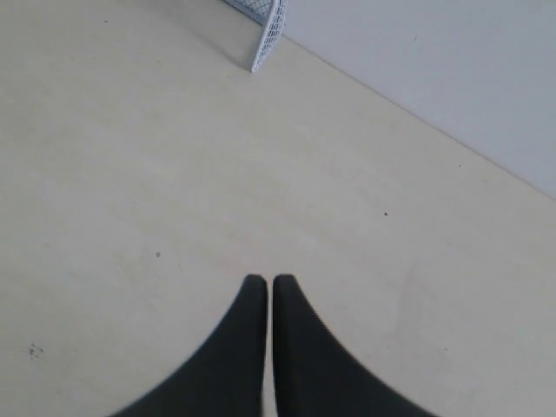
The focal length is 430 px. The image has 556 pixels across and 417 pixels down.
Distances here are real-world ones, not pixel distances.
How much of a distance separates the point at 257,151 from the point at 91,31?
0.787ft

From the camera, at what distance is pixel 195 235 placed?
436mm

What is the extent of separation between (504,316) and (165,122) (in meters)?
0.446

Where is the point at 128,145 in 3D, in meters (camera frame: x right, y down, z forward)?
(-0.158, -0.048, 0.458)

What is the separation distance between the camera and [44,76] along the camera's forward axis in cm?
46.6

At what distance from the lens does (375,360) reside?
434 millimetres

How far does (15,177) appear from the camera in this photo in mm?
412

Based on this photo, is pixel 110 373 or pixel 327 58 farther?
pixel 327 58

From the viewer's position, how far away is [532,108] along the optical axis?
501 mm

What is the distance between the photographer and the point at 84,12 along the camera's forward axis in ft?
1.689

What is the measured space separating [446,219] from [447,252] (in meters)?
0.044

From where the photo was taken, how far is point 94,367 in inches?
14.32

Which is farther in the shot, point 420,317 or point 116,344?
point 420,317

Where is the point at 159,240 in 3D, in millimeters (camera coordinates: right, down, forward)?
(-116, 49, 424)

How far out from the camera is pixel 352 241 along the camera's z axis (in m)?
0.484

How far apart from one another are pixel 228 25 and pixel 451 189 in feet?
1.190

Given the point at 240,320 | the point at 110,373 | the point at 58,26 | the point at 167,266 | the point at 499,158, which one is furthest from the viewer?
the point at 499,158

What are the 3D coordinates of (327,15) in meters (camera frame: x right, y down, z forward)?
(0.063, -0.218, 0.535)

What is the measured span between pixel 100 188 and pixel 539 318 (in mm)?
517

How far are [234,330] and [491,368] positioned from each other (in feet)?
1.569

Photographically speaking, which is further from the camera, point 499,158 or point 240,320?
point 499,158

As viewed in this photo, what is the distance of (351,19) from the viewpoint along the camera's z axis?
52.2 centimetres

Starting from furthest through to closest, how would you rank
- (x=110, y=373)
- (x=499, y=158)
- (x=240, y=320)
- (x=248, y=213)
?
(x=499, y=158)
(x=248, y=213)
(x=110, y=373)
(x=240, y=320)
